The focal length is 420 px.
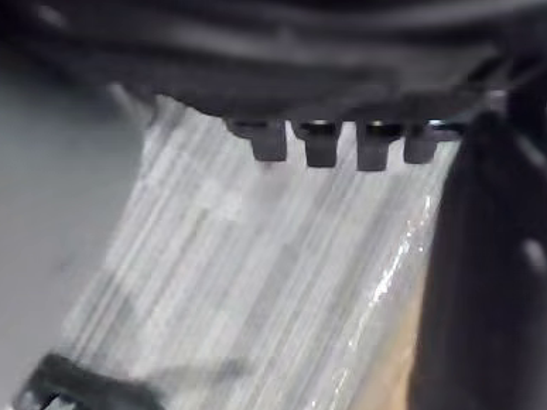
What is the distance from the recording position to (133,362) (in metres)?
0.691

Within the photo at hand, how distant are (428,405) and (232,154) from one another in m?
0.585

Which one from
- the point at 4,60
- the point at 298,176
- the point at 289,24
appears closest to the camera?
the point at 289,24

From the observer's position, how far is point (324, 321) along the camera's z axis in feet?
2.333

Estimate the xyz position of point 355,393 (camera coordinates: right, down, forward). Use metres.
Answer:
(0.135, 0.305, 0.698)

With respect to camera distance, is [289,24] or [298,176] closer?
[289,24]

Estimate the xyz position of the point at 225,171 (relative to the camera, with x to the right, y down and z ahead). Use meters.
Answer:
(-0.066, -0.046, 0.640)

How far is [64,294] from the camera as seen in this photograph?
4.62 inches

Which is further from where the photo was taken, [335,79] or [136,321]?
[136,321]

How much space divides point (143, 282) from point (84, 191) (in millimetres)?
593

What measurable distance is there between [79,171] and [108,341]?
0.644 metres

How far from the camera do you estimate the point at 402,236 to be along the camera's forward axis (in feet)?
2.266

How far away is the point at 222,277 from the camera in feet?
2.216

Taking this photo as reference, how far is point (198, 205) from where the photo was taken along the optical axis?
0.648m

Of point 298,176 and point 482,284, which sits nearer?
point 482,284

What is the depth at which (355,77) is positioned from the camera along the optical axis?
0.056 m

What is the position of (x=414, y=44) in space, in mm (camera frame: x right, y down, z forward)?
(17, -20, 50)

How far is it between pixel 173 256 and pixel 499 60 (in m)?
0.641

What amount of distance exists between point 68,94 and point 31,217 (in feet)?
0.082

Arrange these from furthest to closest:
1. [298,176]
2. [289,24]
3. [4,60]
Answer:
[298,176], [4,60], [289,24]

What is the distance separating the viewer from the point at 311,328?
711 mm

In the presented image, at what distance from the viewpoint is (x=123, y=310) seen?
0.672 metres

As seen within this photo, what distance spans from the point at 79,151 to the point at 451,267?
3.00 inches
